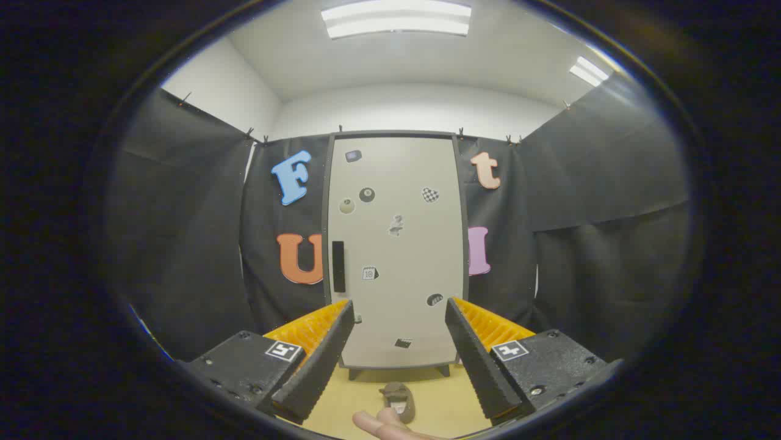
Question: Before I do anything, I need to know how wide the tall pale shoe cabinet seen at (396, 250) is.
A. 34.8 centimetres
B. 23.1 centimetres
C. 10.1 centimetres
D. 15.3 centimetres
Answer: A

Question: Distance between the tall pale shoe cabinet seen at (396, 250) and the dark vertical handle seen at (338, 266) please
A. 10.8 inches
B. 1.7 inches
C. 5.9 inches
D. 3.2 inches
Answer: C

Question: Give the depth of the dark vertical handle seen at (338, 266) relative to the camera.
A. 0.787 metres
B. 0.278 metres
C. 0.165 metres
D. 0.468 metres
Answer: D

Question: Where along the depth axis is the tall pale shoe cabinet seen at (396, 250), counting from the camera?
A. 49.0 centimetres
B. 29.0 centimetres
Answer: A

